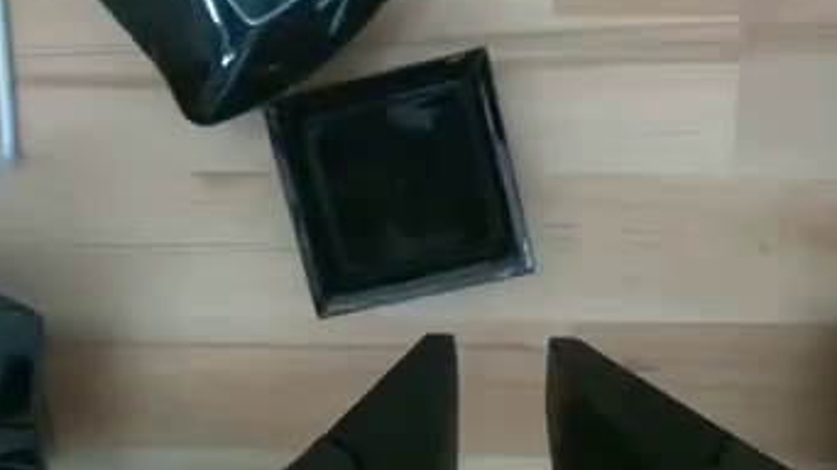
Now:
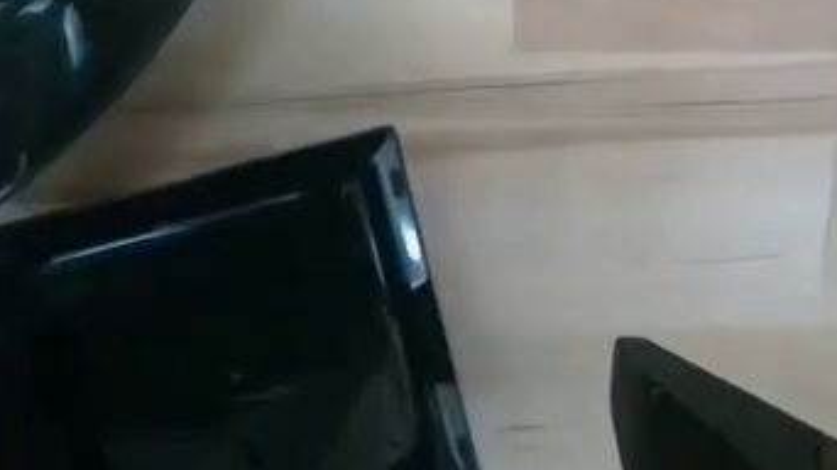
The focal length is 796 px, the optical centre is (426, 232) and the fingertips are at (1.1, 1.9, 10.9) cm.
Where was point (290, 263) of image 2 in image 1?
[434, 119]
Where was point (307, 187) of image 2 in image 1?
[441, 83]
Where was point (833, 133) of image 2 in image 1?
[736, 62]
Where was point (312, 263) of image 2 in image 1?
[445, 119]
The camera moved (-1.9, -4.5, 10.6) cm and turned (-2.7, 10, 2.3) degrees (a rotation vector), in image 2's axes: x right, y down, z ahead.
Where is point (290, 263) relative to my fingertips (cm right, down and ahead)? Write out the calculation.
In image 1: (434, 119)
Lens distortion: small
Corrected for the turn = (434, 119) rotated by (2.7, -10, -2.3) degrees = (288, 81)
Shift in y = 81 − 263 = -182 px
Pixels from centre = 81 − 232 = -151 px
Depth = (focal length × move down − pixels from centre × move ahead) / shift = (796 × (-4.5) − (-151) × 10.6) / (-182) = (-3582 − (-1600.6)) / (-182) = -1981.4 / (-182) = 10.9 cm
Right of the camera = (x − centre x) × depth / focal length = (290 − 426) × 10.9 / 796 = -1.9 cm
Down from the camera = (y − centre y) × depth / focal length = (263 − 232) × 10.9 / 796 = 0.4 cm
From the fingertips = (right, down, depth) − fingertips = (-1.9, 0.4, 10.9) − (1.1, 1.9, 10.9) = (-3.0, -1.5, 0.0) cm
Is that point where the fingertips would close? maybe
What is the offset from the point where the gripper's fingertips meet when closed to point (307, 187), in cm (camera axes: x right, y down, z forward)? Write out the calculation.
In image 1: (441, 83)
Lens distortion: small
Corrected for the turn = (441, 83) rotated by (2.7, -10, -2.3) degrees = (294, 44)
Shift in y = 44 − 187 = -143 px
Pixels from centre = 44 − 232 = -188 px
Depth = (focal length × move down − pixels from centre × move ahead) / shift = (796 × (-4.5) − (-188) × 10.6) / (-143) = (-3582 − (-1992.8)) / (-143) = -1589.2 / (-143) = 11.1 cm
Right of the camera = (x − centre x) × depth / focal length = (307 − 426) × 11.1 / 796 = -1.7 cm
Down from the camera = (y − centre y) × depth / focal length = (187 − 232) × 11.1 / 796 = -0.6 cm
From the fingertips = (right, down, depth) − fingertips = (-1.7, -0.6, 11.1) − (1.1, 1.9, 10.9) = (-2.8, -2.5, 0.2) cm
Is that point where the fingertips would close? no
